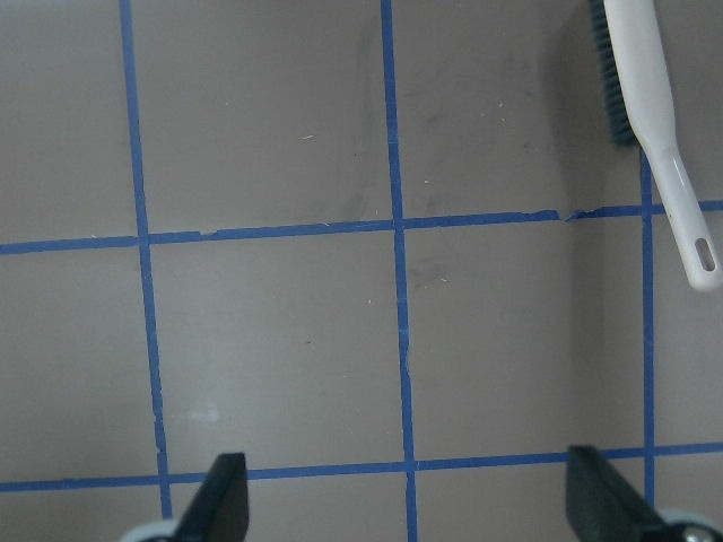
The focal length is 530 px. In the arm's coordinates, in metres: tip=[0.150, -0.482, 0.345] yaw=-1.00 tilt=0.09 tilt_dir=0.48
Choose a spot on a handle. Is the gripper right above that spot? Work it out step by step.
Handle: at (702, 262)
Spot straight below the gripper: (376, 326)
Offset right in the picture ≈ 0.259 m
Offset up in the picture ≈ 0.057 m
Picture right, in the arm's axes = (cos(yaw), sin(yaw)) = (cos(-1.00), sin(-1.00)) = (0.540, -0.841)
Picture up, in the arm's axes = (-sin(yaw), cos(yaw)) = (0.841, 0.540)
Move = offset right · picture right + offset up · picture up = 0.259 · (0.540, -0.841) + 0.057 · (0.841, 0.540) = (0.188, -0.187) m
Goal = tip + move = (0.150, -0.482) + (0.188, -0.187) = (0.338, -0.669) m
Length of the move = √(0.188² + (-0.187)²) = 0.265 m
Lined up (within 0.02 m)? 0.265 ≥ 0.02, so no
